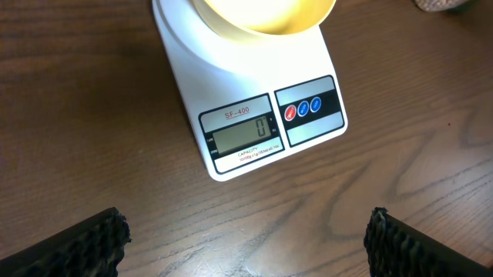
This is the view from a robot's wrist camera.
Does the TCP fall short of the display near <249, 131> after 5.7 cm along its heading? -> Yes.
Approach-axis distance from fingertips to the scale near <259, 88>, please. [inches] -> About 6.0 in.
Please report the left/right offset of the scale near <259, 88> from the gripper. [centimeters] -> Maybe 1.0 cm to the right.
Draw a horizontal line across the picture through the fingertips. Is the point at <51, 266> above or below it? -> The point at <51, 266> appears below the fingertips in the picture.
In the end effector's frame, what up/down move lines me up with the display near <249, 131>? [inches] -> The gripper should go 0.8 in down.
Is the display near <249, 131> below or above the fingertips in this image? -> The display near <249, 131> appears above the fingertips in the image.
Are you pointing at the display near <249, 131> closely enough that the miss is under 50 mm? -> Yes.
